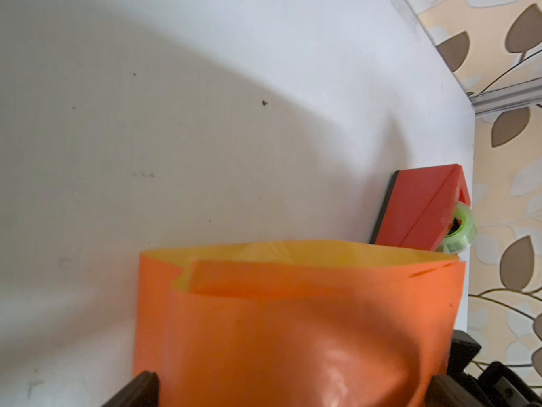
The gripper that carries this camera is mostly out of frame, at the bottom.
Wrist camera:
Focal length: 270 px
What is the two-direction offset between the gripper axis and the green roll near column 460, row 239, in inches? Go 5.8in to the right and 0.8in down.
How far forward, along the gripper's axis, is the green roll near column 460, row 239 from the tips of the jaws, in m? Estimated 0.149m.
